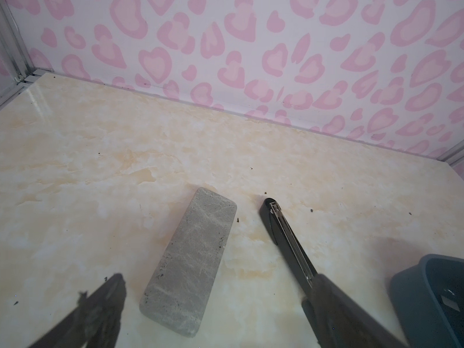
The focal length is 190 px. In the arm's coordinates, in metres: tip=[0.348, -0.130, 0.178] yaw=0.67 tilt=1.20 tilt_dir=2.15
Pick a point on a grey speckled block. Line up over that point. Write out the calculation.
Grey speckled block: pixel (174, 300)
Spot straight below the gripper: (182, 323)
Gap right in the image ~ -0.010 m
Gap up in the image ~ 0.018 m
Image right, in the arm's axes = (cos(yaw), sin(yaw)) = (cos(0.67), sin(0.67)) = (0.784, 0.621)
Image up, in the arm's axes = (-sin(yaw), cos(yaw)) = (-0.621, 0.784)
Move = gap right * image right + gap up * image up = -0.010 * (0.784, 0.621) + 0.018 * (-0.621, 0.784) = (-0.019, 0.008) m
Goal = tip + move = (0.348, -0.130) + (-0.019, 0.008) = (0.329, -0.122) m
Distance to move = sqrt((-0.019)**2 + 0.008**2) = 0.021 m
Already lined up (within 0.02 m)? 0.021 >= 0.02, so no
